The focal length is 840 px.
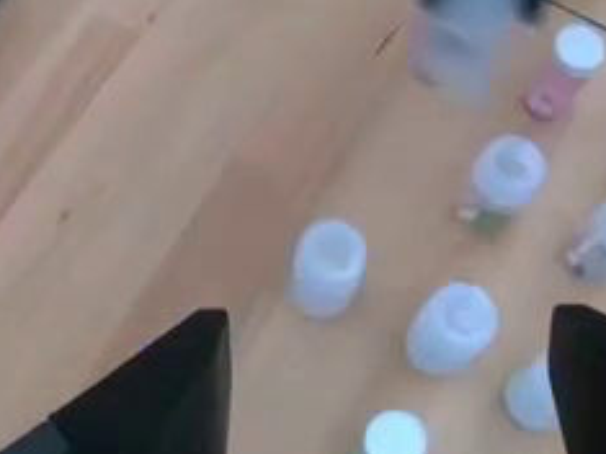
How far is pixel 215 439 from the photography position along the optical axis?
0.312 feet

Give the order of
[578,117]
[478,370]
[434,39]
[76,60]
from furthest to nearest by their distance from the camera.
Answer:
[76,60] > [578,117] > [478,370] > [434,39]

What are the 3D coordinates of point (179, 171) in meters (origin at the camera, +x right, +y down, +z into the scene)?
(-0.074, -0.033, 0.507)

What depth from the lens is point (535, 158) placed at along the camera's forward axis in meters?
0.41

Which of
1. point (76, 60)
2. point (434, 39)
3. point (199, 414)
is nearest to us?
point (199, 414)

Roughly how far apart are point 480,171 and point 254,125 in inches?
6.45

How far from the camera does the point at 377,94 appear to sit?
0.54 metres

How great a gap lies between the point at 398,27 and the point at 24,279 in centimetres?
28.5

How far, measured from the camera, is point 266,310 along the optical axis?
43.5 centimetres

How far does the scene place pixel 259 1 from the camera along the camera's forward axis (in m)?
0.56

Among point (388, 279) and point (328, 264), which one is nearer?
point (328, 264)

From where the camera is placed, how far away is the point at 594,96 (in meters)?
0.50

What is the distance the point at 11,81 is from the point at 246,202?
0.544 feet

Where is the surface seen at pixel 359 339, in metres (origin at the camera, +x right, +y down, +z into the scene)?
(0.029, 0.057, 0.434)

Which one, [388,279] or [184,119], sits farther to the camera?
[184,119]

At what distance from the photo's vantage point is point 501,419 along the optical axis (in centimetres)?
42.4

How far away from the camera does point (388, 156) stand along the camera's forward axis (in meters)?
0.47

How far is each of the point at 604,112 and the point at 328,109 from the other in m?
0.17

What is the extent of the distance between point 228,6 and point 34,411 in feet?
0.92

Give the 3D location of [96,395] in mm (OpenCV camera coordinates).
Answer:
(-20, 16, 81)

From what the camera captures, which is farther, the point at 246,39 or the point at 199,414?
the point at 246,39

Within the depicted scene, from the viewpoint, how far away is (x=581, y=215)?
18.47 inches

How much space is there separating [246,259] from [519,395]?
17.2cm
